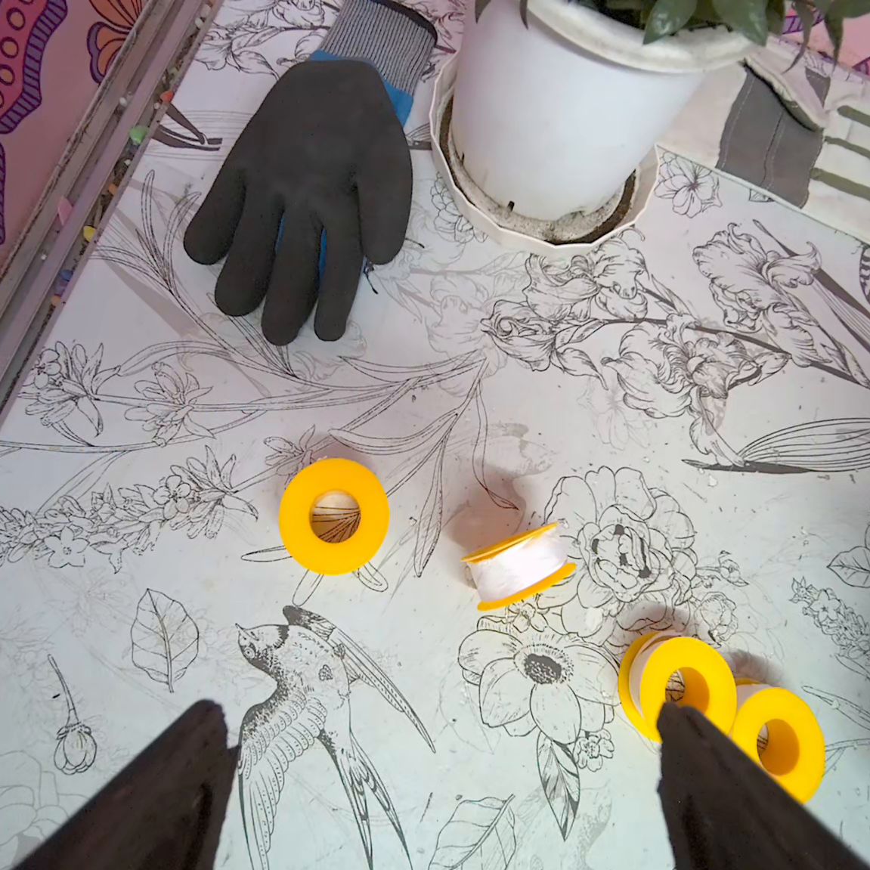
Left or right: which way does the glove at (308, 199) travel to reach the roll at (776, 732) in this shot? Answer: Right.
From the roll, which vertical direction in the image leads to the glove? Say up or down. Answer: Up.
